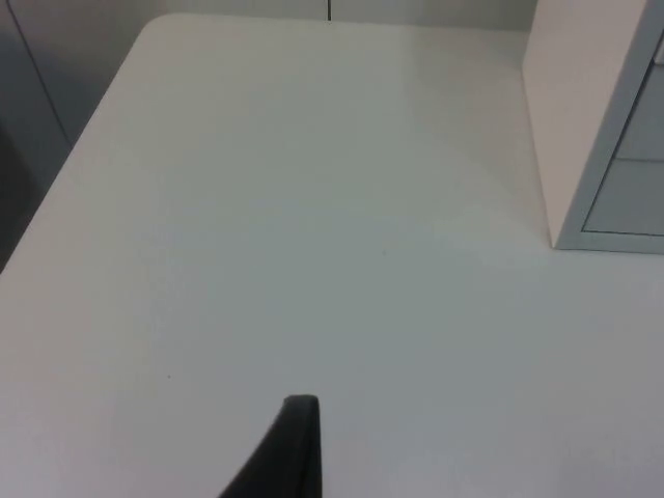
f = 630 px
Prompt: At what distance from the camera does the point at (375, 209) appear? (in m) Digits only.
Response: 0.546

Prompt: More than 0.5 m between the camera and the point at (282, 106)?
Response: Yes

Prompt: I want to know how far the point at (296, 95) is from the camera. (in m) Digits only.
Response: 0.652

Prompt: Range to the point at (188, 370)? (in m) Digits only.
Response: 0.442

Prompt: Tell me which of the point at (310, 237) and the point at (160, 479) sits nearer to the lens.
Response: point at (160, 479)

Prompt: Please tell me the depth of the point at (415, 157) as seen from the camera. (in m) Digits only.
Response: 0.591

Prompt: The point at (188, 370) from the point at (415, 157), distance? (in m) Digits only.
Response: 0.288

